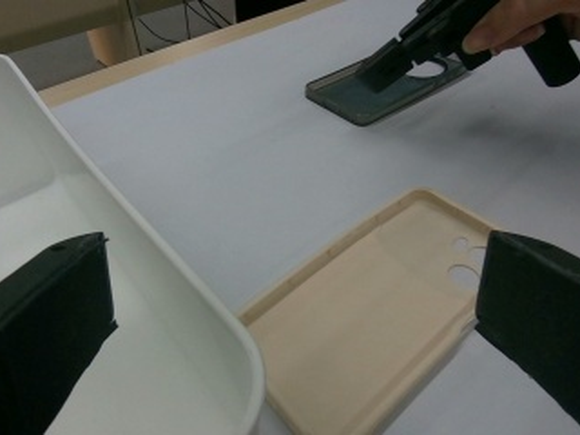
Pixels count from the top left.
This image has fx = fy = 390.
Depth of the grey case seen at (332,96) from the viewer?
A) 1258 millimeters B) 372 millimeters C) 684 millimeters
B) 372 millimeters
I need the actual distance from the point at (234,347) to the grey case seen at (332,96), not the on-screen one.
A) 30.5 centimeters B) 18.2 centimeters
A) 30.5 centimeters
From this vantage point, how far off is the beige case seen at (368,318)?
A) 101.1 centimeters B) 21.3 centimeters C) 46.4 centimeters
B) 21.3 centimeters
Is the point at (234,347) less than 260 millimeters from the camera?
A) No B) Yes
B) Yes
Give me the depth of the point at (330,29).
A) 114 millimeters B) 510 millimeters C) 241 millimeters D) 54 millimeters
B) 510 millimeters
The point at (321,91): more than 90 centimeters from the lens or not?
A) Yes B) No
B) No
